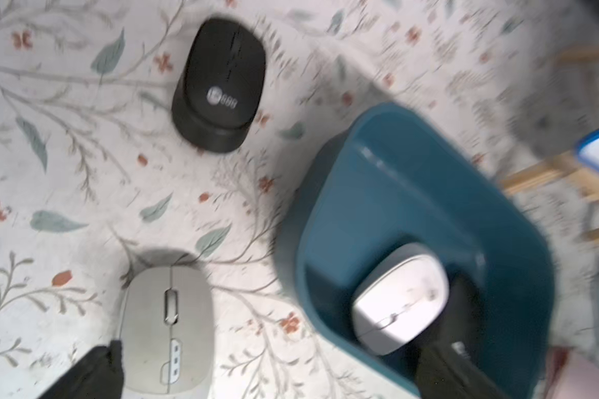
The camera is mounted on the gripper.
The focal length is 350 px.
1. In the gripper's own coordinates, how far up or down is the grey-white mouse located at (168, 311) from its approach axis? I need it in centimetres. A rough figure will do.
Down by 8cm.
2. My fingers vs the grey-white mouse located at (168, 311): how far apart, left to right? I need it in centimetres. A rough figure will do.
Left by 6cm.
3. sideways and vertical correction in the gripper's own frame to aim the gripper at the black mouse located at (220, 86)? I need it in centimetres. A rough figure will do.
Left by 3cm / up by 3cm.
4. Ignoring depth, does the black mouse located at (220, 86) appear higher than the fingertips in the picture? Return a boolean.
True.
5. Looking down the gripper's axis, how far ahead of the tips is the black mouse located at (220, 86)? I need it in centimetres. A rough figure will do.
Roughly 17cm.
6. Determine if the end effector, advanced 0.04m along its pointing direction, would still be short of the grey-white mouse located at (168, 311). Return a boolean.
True
